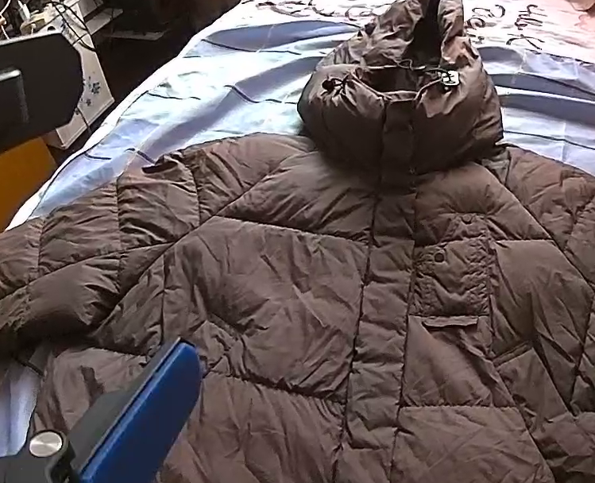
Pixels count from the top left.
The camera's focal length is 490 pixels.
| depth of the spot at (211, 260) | 574 mm |
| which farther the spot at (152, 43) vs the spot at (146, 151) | The spot at (152, 43) |
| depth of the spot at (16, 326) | 544 mm |
